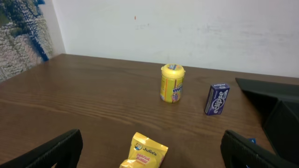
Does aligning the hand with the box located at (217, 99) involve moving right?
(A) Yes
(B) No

A

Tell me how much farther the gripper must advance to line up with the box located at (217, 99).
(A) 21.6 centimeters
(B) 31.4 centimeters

A

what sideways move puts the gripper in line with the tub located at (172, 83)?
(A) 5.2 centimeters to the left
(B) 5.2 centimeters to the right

B

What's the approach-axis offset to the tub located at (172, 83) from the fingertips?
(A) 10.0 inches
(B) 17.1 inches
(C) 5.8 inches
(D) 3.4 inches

A

